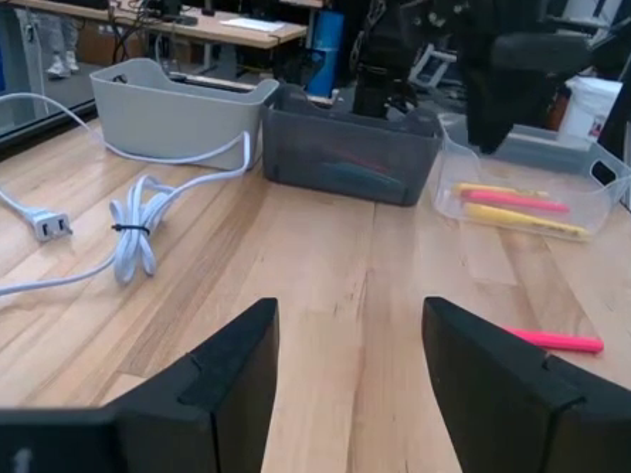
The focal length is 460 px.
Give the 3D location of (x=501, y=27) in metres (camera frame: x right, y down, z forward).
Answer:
(0.141, -0.159, 0.348)

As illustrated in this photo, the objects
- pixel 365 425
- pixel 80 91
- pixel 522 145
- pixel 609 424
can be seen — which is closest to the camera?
pixel 609 424

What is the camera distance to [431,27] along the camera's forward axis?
1.177 feet

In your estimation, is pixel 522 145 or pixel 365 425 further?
pixel 522 145

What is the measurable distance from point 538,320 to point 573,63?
0.633 ft

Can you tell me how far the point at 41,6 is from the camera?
1.940 meters

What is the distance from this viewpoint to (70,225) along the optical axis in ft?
1.227

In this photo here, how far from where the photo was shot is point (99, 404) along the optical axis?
24.4 cm

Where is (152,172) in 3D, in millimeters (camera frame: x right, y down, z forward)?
(-179, -71, 502)

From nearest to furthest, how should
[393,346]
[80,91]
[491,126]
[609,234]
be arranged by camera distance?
[393,346]
[491,126]
[609,234]
[80,91]

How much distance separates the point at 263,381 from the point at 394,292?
298 millimetres

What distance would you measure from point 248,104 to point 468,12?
22.7cm

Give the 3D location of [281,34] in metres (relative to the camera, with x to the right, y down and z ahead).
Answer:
(-0.152, -0.906, 2.060)

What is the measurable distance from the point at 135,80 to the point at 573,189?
61.2 centimetres

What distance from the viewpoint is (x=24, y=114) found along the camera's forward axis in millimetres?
2607

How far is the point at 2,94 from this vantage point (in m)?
3.024

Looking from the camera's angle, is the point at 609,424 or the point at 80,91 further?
the point at 80,91

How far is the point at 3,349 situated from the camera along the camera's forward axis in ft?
0.873

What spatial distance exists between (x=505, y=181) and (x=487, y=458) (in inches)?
23.93

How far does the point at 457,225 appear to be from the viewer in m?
0.492

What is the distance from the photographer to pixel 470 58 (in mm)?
367

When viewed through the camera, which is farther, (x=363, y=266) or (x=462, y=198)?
(x=462, y=198)

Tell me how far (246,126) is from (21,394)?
0.330 m
